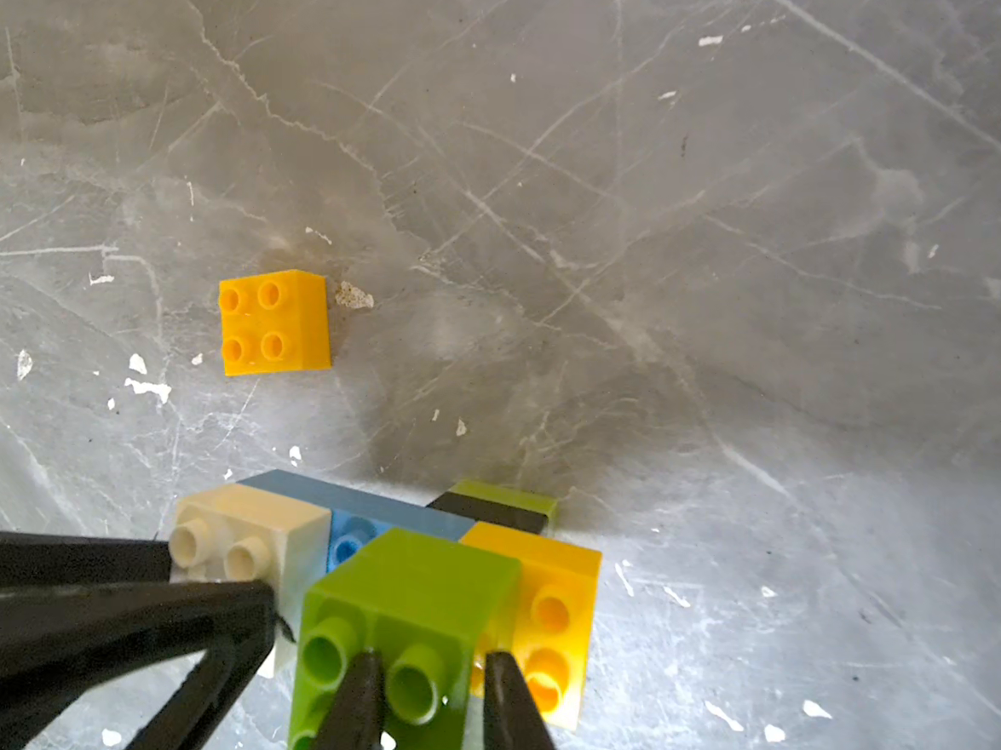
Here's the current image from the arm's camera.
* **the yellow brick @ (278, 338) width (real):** 3.3cm
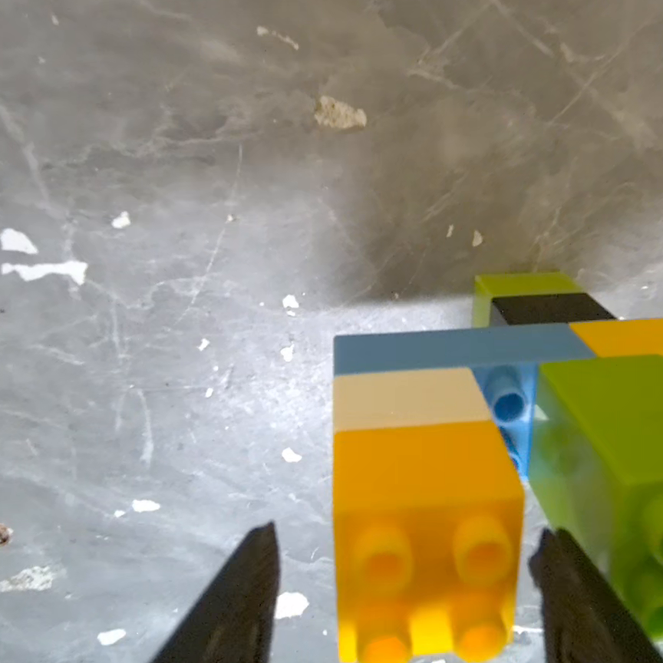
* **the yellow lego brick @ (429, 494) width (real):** 3.1cm
